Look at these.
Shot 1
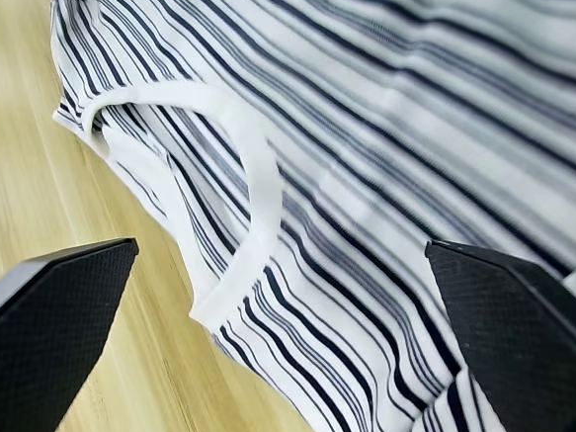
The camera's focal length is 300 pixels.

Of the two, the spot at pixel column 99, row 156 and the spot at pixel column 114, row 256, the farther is the spot at pixel column 99, row 156.
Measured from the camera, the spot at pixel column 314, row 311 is 15 cm away.
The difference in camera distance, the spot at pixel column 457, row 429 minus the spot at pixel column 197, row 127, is -7 cm.
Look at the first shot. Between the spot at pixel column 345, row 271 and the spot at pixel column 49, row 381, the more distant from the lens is the spot at pixel column 345, row 271.
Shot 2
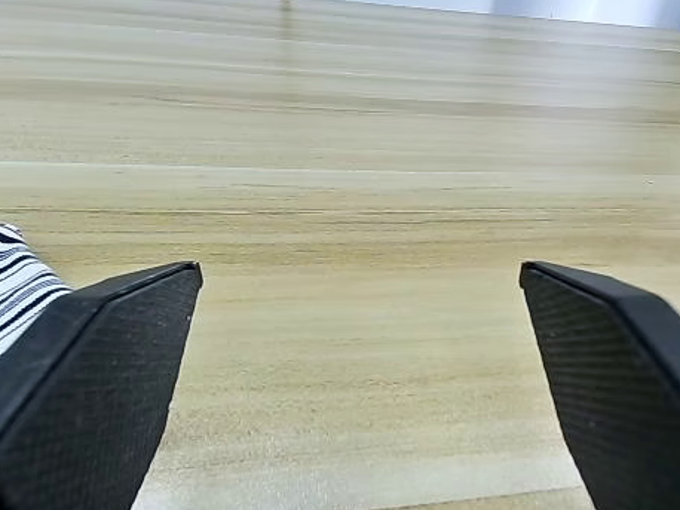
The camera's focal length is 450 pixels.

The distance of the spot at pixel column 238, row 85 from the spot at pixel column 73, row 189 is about 17 cm.
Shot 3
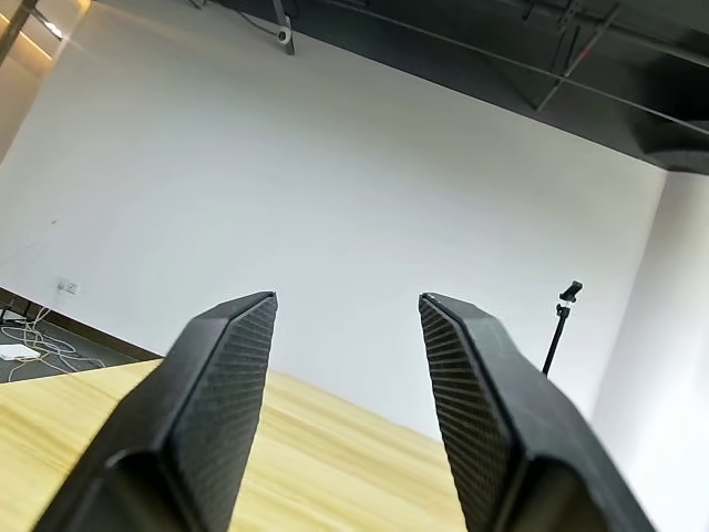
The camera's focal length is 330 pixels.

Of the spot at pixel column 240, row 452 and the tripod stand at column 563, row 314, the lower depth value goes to the spot at pixel column 240, row 452.
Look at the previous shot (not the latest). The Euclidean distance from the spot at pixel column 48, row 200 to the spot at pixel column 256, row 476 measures 15 cm.
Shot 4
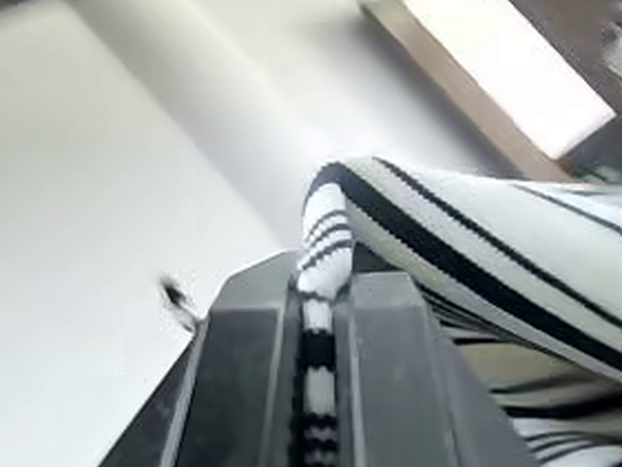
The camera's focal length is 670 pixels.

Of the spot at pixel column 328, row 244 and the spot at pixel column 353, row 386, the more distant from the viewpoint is the spot at pixel column 328, row 244.
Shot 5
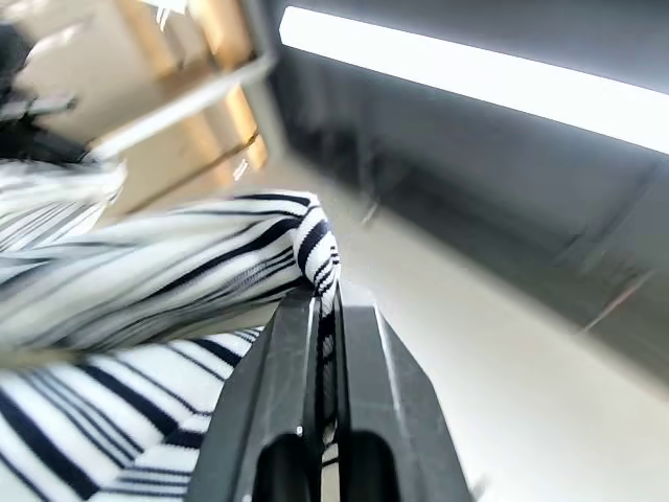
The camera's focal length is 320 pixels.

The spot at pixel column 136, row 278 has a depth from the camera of 11 cm.
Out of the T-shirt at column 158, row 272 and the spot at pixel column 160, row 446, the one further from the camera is the T-shirt at column 158, row 272.
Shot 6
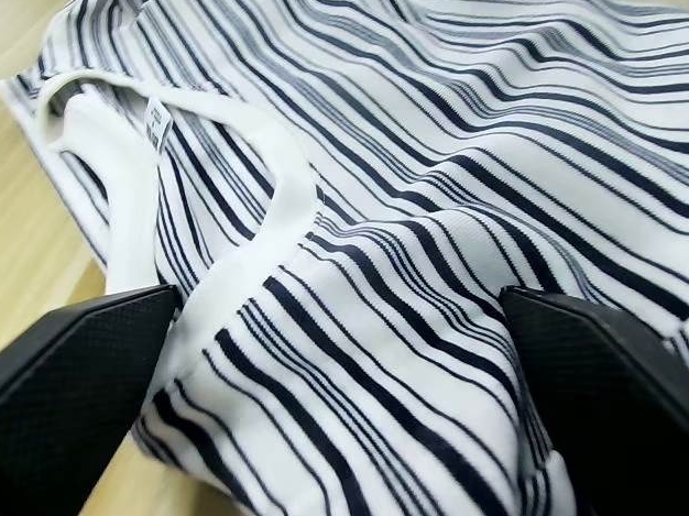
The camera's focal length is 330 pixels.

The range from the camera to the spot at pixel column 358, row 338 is 8 cm.
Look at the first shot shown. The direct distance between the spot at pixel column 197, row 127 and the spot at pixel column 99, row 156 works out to 12 cm.
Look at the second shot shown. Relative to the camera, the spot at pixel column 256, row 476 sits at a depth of 11 cm.
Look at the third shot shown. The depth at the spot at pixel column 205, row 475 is 6 cm.
